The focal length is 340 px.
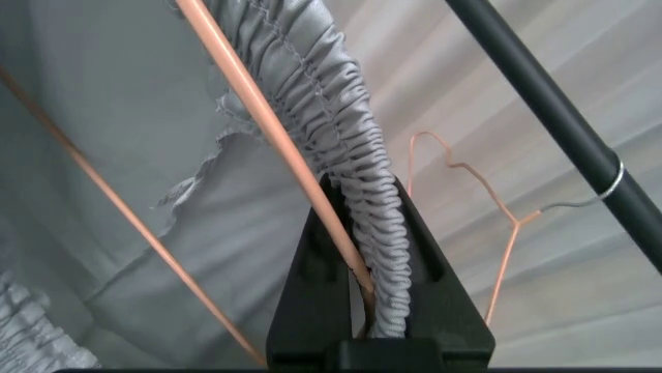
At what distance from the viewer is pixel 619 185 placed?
24.2 cm

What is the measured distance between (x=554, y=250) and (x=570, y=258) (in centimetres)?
3.7

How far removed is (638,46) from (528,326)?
2.359 feet

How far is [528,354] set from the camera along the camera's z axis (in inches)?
36.83

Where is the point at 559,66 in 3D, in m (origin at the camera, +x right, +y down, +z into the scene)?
(0.511, -0.266, 0.734)

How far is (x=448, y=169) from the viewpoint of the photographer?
0.967 metres

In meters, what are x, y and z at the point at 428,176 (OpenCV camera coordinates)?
(0.300, -0.031, 1.009)

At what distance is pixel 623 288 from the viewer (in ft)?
2.524

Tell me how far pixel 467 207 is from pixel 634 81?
45.4 cm

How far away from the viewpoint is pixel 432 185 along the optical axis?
1.006 metres

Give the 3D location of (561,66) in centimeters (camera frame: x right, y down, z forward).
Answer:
(51.4, -26.5, 73.3)

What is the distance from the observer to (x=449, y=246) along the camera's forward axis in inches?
39.51

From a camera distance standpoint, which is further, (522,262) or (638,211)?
(522,262)

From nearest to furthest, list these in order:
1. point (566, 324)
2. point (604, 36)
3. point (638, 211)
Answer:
point (638, 211), point (604, 36), point (566, 324)

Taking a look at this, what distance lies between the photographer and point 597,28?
684 mm

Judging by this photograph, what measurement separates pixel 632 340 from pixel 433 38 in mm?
882

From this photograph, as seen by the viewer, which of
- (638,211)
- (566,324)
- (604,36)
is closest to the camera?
(638,211)

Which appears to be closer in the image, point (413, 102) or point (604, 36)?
point (604, 36)

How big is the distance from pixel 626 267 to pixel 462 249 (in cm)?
36.6

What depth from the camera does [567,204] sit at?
0.791 m

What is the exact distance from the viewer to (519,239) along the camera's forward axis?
0.863m

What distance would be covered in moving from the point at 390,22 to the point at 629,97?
0.596 meters

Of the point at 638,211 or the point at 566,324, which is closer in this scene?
the point at 638,211
